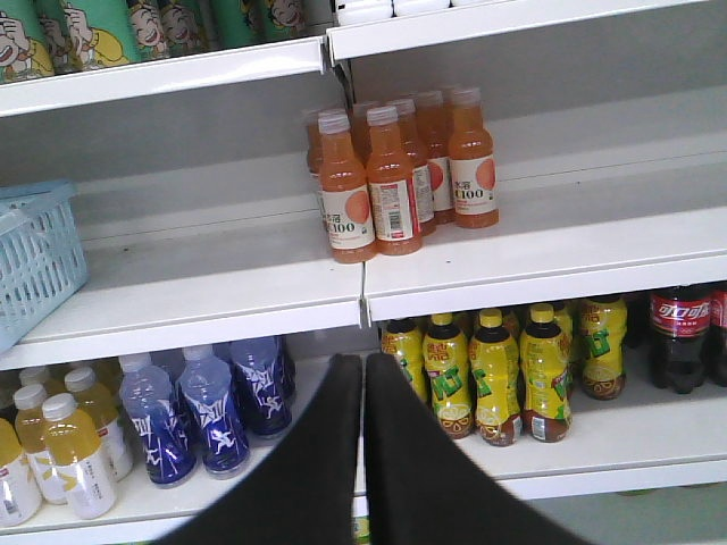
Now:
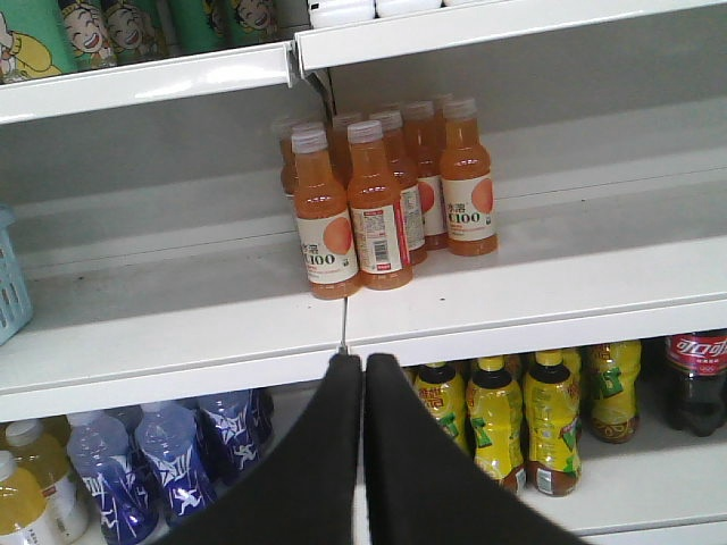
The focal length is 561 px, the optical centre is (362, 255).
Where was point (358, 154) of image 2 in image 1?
[376, 135]
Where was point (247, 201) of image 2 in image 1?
[274, 181]
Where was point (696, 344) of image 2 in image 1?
[677, 308]
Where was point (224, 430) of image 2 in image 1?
[254, 383]
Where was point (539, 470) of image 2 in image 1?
[533, 418]
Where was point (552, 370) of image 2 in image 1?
[545, 327]
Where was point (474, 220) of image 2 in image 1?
[477, 196]
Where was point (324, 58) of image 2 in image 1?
[351, 50]
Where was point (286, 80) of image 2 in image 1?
[320, 68]
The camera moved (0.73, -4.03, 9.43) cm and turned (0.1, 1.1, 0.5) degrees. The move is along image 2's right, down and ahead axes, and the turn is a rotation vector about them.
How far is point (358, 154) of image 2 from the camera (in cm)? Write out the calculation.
Match in image 1: (376, 135)
Lens distortion: small
Corrected for the turn = (376, 135) rotated by (-0.1, -1.1, -0.5) degrees = (364, 136)
Disparity in y = 136 - 154 = -18 px
Pixels from centre = 136 - 255 = -119 px
Depth = (focal length · move down - pixels from centre · move ahead) / disparity = (561 · (-4.03) - (-119) · 9.43) / (-18) = (-2260.83 - (-1122.17)) / (-18) = -1138.66 / (-18) = 63.3 cm
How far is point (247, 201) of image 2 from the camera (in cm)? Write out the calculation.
Match in image 1: (274, 181)
Lens distortion: small
Corrected for the turn = (274, 181) rotated by (-0.1, -1.1, -0.5) degrees = (262, 183)
Disparity in y = 183 - 201 = -18 px
Pixels from centre = 183 - 255 = -72 px
Depth = (focal length · move down - pixels from centre · move ahead) / disparity = (561 · (-4.03) - (-72) · 9.43) / (-18) = (-2260.83 - (-678.96)) / (-18) = -1581.87 / (-18) = 87.9 cm
